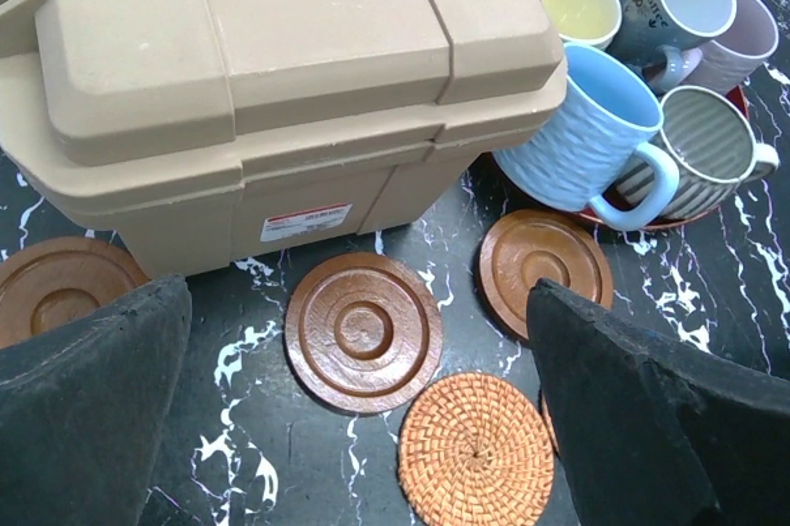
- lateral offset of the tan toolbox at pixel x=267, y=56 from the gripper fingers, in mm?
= left by 33
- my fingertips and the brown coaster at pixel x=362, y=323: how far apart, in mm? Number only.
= 246
